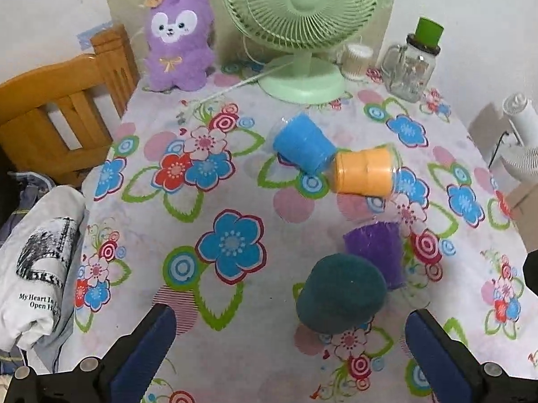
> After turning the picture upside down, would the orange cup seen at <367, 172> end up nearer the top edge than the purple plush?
yes
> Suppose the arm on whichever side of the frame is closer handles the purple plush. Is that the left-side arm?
yes
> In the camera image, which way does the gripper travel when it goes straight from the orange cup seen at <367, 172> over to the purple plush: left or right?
left
